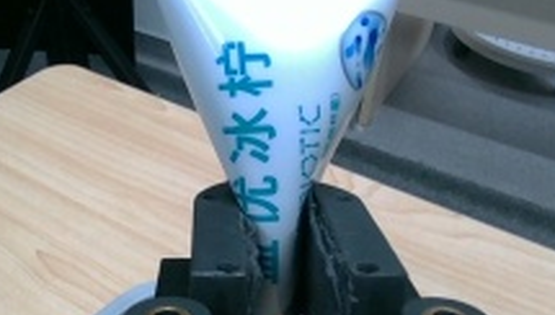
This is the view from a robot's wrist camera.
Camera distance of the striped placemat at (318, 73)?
I can't tell, because I don't see any striped placemat.
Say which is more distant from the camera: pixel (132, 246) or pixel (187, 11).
I think pixel (132, 246).
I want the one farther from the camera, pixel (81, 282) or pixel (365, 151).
Probably pixel (365, 151).
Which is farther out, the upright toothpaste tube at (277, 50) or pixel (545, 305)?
The farther one is pixel (545, 305).
